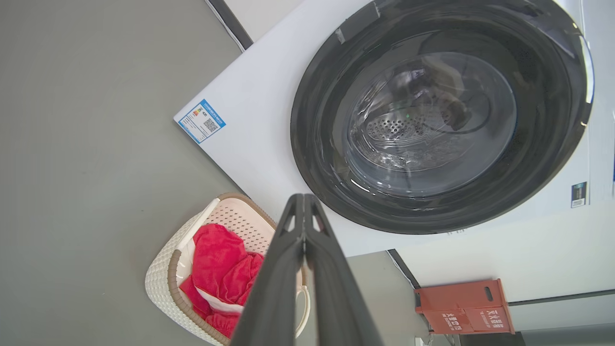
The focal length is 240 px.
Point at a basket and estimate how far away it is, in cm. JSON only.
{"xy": [231, 212], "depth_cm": 50.4}
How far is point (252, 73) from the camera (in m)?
0.428
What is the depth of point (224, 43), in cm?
83.1
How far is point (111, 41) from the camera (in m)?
0.509
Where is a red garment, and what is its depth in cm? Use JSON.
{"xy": [225, 265], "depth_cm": 50.2}
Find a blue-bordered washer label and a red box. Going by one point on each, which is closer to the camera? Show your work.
Blue-bordered washer label: at (202, 123), depth: about 52.6 cm
Red box: at (464, 308), depth: about 128.6 cm
Comparison: 52.6 < 128.6
Closer to the camera: blue-bordered washer label
